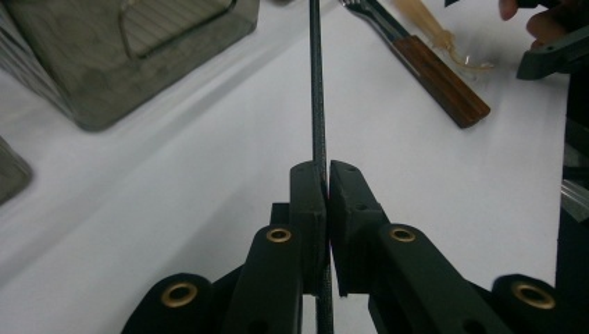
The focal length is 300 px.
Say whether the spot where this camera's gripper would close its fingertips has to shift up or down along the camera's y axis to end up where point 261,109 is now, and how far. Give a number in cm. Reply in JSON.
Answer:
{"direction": "up", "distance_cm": 4.6}

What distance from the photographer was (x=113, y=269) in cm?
13.6

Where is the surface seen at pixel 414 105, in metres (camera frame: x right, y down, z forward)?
(0.096, -0.049, 0.241)

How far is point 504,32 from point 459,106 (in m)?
0.17

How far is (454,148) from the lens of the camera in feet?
0.74

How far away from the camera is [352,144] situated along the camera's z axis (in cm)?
20.6

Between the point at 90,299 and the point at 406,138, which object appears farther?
the point at 406,138

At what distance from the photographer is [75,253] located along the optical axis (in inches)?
5.36

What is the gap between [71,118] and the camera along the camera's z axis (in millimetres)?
162

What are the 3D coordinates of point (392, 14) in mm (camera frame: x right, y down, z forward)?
(97, -150, 297)

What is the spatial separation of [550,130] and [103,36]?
33.7cm

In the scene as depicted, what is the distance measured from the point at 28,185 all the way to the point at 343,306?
0.542 feet

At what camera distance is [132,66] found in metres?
0.16

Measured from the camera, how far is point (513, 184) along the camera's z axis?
0.22 meters

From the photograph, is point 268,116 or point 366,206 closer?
point 366,206

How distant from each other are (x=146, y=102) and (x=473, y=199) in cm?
22.3

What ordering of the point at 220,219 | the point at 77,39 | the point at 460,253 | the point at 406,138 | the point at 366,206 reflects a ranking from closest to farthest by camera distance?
the point at 366,206 → the point at 77,39 → the point at 220,219 → the point at 460,253 → the point at 406,138

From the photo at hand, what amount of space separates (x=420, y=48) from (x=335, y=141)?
0.14m

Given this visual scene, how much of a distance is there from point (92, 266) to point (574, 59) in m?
0.29

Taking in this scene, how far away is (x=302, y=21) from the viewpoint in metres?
0.27

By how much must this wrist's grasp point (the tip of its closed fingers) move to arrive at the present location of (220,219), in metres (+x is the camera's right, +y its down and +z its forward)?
(-0.049, 0.020, 0.046)

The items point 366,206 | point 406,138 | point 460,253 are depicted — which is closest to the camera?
point 366,206

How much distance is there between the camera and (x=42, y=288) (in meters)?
0.13

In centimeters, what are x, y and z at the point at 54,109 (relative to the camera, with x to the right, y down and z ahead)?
(-13.6, -3.2, 17.0)

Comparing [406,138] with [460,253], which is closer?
[460,253]

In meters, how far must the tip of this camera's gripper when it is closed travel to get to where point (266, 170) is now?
0.07

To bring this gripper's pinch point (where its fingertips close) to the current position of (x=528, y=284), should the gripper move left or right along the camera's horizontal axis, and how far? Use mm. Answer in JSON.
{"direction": "right", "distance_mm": 35}
